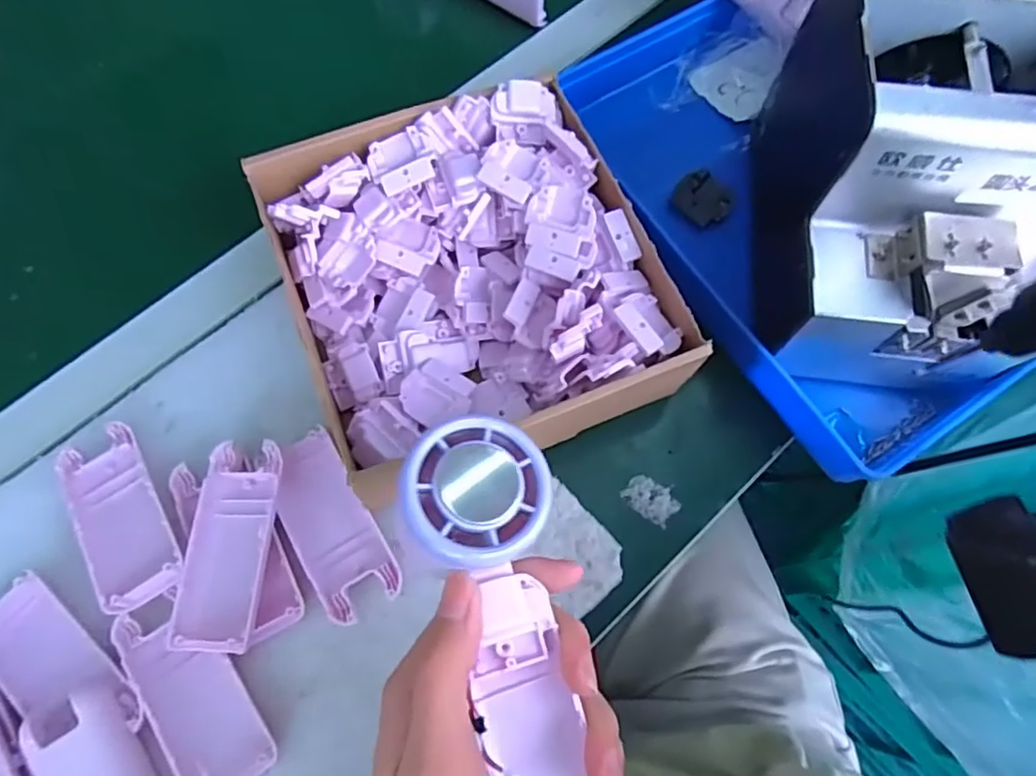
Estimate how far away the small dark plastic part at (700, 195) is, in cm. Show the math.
Endpoints: (680, 180), (724, 220)
Actual span ≈ 4.0 cm
Span in the image = √((724 - 680)² + (220 - 180)²) = 59 px
Focal length ≈ 620 px
Depth = focal length · actual span / span in the image = 620 · 4.0 / 59 = 42.0 cm
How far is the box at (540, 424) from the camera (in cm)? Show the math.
Endpoints: (309, 373), (655, 247)
Actual span ≈ 21.2 cm
Span in the image = √((655 - 309)² + (373 - 247)²) = 368 px
Depth = focal length · actual span / span in the image = 620 · 21.2 / 368 = 35.7 cm
